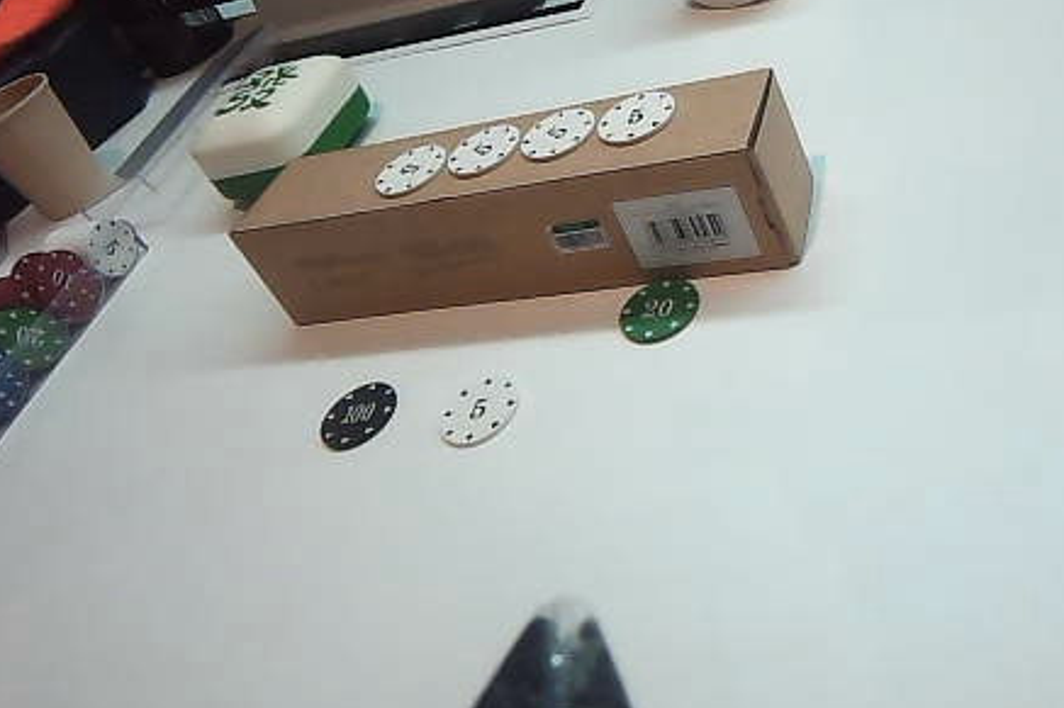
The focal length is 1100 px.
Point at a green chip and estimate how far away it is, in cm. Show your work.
Pixel: (656, 312)
Edge pixels: (624, 332), (695, 289)
Span in pixels = √((695 − 624)² + (332 − 289)²) = 83 px
True span ≈ 3.8 cm
Distance from the camera = focal length × true span / span in pixels = 1100 × 3.8 / 83 = 50.4 cm
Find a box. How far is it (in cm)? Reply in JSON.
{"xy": [532, 208], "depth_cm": 51.4}
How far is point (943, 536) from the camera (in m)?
0.364
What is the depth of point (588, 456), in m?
0.451
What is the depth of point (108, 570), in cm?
50.7
